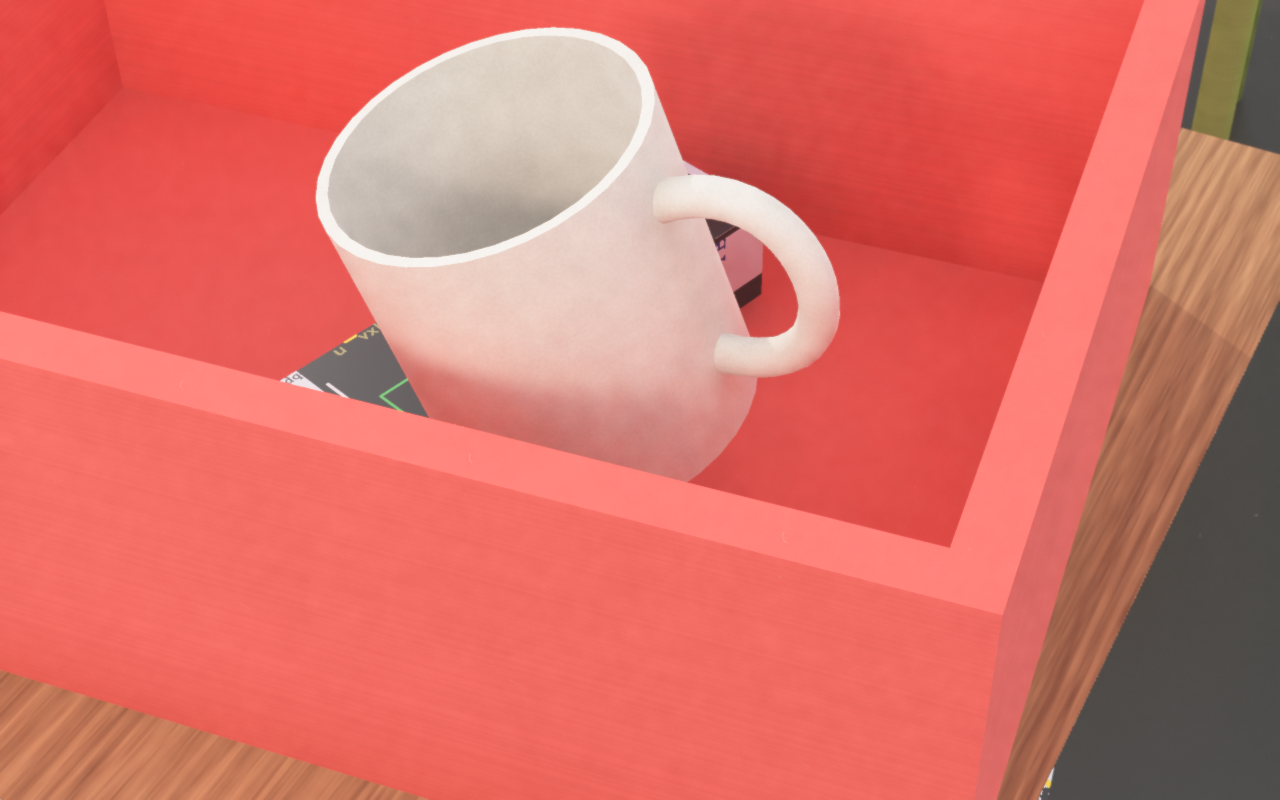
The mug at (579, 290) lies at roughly 47.6 cm from the camera.
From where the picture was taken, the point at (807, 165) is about 66.5 cm away.
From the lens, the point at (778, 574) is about 42.1 cm away.
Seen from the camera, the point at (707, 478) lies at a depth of 60.0 cm.
